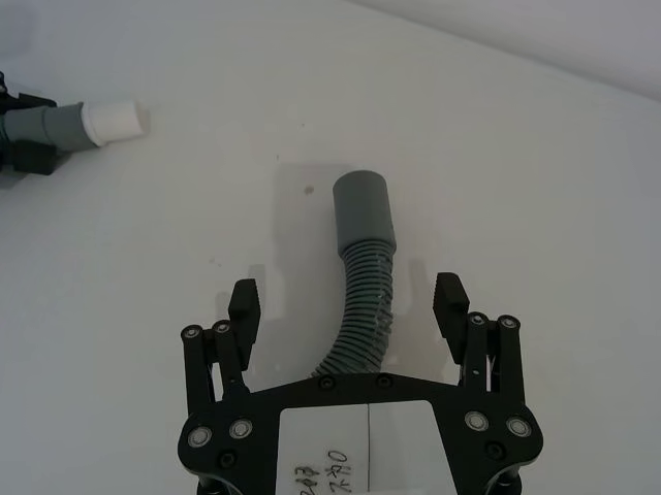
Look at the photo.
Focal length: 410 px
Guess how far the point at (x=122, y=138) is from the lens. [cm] 23 cm
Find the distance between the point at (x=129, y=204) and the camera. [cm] 21 cm
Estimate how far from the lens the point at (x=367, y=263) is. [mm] 157 mm
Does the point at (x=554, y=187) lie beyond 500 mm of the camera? No
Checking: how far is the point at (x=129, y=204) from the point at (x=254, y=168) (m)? 0.07 m
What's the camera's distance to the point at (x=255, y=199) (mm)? 214 mm
